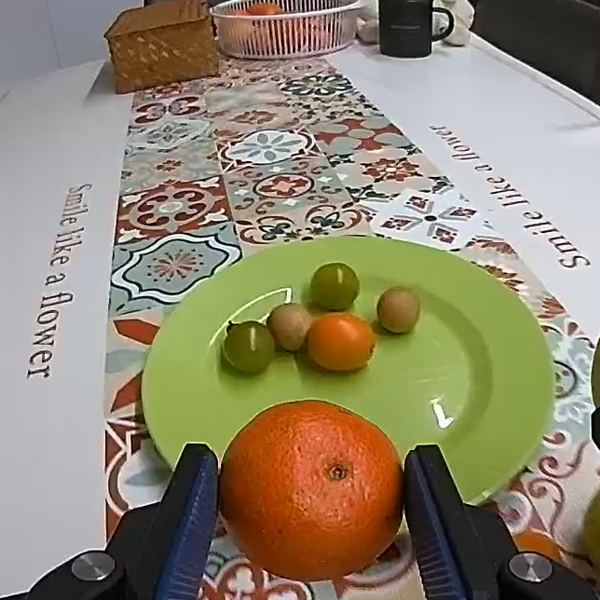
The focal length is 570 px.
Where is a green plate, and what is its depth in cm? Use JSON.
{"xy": [469, 381], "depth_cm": 29.9}
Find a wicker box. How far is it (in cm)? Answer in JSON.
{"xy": [158, 45], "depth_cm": 73.5}
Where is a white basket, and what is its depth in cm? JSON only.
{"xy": [314, 23], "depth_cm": 79.0}
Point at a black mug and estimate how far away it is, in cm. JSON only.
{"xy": [407, 23], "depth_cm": 77.3}
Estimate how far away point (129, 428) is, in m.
0.295
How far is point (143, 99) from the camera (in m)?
0.737
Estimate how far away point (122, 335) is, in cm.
35.5
